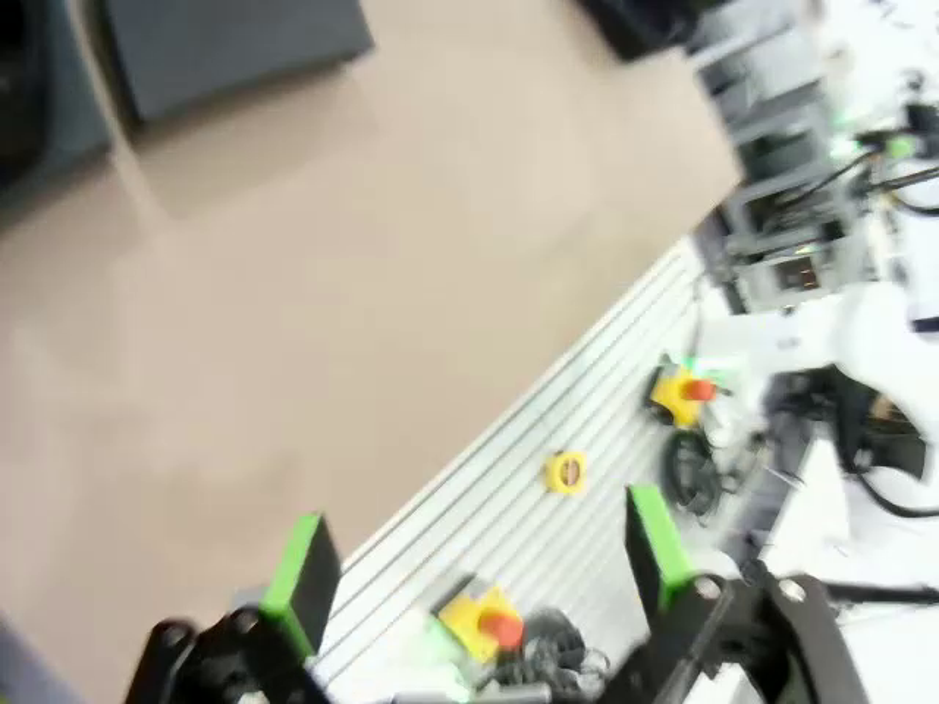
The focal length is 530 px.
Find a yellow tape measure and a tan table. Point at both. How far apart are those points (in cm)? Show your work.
Yellow tape measure: at (568, 470), depth: about 72.3 cm
Tan table: at (295, 324), depth: about 41.3 cm
Gap across the image: about 32.9 cm
Depth gap = 72.3 - 41.3 = 31.0 cm
Total distance = sqrt(gap across the image^2 + depth gap^2) = sqrt(32.9^2 + 31.0^2) = 45.2 cm
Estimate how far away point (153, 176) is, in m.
0.352
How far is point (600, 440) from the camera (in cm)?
79.0
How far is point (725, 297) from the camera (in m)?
2.425
